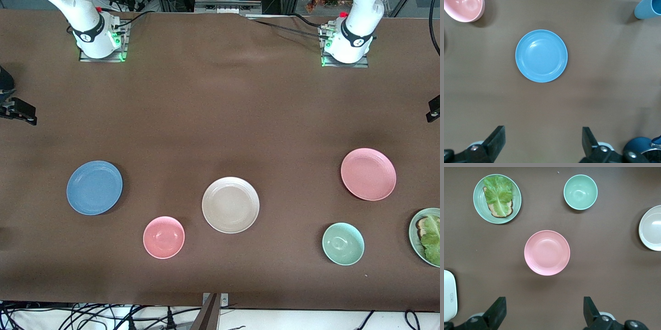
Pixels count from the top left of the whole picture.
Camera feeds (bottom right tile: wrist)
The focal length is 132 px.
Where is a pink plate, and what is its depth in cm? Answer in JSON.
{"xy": [546, 253], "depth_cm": 59.2}
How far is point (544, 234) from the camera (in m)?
0.574
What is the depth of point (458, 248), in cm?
59.0
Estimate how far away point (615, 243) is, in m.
0.590
